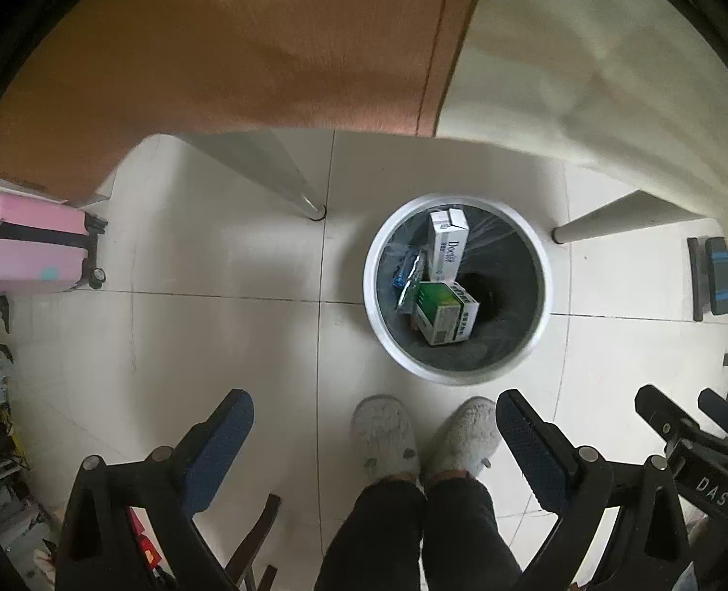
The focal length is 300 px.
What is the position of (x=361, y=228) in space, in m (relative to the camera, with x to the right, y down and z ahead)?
(-0.005, -0.144, 0.626)

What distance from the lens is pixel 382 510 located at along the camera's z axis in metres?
0.407

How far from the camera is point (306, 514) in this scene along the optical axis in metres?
0.640

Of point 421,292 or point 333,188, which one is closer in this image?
point 421,292

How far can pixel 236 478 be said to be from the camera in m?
0.649

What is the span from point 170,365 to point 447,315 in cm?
70.0

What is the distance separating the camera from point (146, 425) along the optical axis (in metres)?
0.663

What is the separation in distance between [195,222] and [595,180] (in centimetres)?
107.4

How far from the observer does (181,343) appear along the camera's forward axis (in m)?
0.652

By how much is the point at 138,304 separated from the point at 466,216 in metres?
0.844

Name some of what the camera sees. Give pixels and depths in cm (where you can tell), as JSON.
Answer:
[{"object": "pink suitcase", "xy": [35, 248]}, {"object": "round white trash bin", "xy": [371, 292], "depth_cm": 37.1}, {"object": "green-and-white box", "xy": [445, 313], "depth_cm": 45.0}, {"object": "silvery foil wrapper", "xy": [412, 283], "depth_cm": 49.8}]

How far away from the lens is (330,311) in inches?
24.82

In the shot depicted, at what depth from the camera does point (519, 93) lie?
4.51 inches

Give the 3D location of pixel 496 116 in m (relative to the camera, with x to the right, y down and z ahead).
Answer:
(0.078, -0.109, 0.140)

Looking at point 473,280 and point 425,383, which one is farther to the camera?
point 425,383

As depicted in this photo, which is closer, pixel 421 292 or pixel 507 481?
pixel 421 292

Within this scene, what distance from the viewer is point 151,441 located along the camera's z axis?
66.3 cm

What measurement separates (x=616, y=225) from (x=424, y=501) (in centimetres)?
62.9
